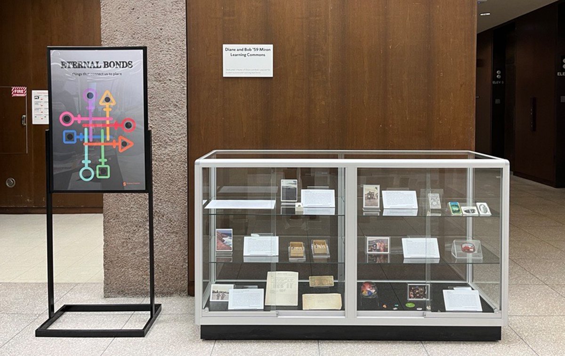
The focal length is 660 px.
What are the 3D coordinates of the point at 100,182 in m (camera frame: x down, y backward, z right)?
(0.03, -3.92, -1.08)

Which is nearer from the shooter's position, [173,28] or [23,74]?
[173,28]

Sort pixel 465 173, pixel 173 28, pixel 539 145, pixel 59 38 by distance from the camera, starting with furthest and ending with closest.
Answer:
1. pixel 539 145
2. pixel 59 38
3. pixel 173 28
4. pixel 465 173

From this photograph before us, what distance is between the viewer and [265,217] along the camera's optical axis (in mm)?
3814

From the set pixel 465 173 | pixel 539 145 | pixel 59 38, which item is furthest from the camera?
pixel 539 145

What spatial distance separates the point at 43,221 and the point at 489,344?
5889 millimetres

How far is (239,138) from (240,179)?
0.83 metres

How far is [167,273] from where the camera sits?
15.0ft

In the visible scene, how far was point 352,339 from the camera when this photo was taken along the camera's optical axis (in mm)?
3727

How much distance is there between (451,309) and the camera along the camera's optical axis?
3740 mm

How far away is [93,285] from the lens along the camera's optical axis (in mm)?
4918

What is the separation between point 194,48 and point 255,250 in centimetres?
150

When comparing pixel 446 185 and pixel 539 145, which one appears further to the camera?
pixel 539 145

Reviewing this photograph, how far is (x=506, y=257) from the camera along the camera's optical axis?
145 inches

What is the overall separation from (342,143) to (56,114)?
1.85 m

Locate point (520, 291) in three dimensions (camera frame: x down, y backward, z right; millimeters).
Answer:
(812, -4738, 1702)

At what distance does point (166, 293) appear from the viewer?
4.59m

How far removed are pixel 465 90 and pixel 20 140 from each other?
6.15 meters

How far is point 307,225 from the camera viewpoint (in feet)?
12.5

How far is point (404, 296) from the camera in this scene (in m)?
3.86

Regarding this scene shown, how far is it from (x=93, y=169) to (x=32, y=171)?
5108 millimetres

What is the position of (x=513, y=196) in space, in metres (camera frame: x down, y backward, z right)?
(0.28, -10.17, 3.55)

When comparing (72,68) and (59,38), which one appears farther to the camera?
(59,38)
